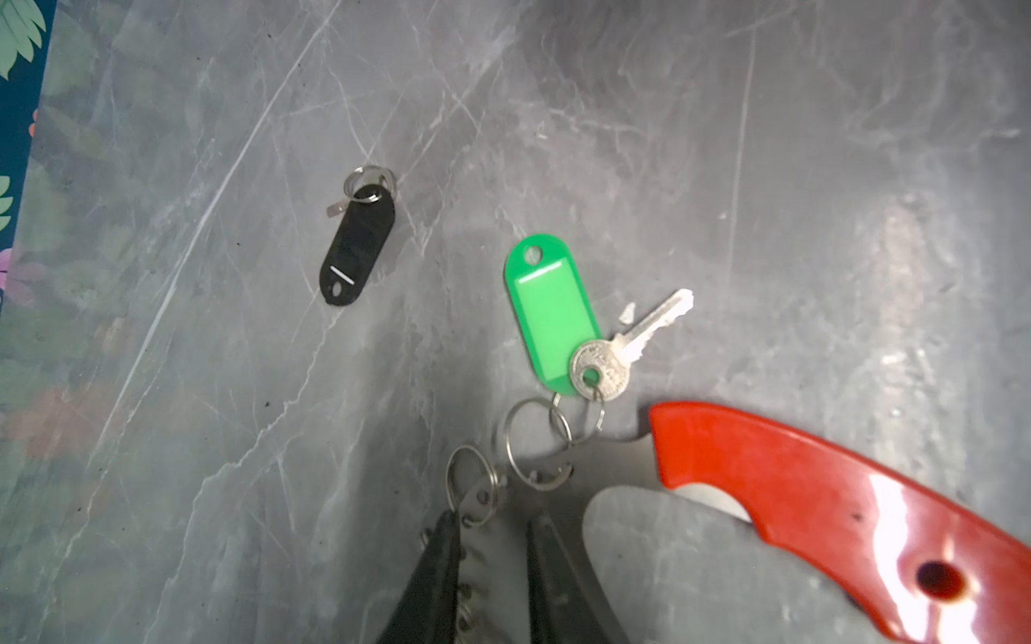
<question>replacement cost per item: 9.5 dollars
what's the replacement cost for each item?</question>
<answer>it's 9.5 dollars per item.</answer>
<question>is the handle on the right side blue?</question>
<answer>no, it's red</answer>
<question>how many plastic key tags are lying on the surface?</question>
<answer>there are two plastic key tags.</answer>
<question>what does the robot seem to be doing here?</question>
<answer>it looks like it's picking up or sorting keys on a marbled surface.</answer>
<question>How far does the black-fob key @ (358, 245) lie from the point of view of this shot?</question>
<answer>In this image, the depth of the black-fob key @ (358, 245) is roughly 14.4cm.</answer>
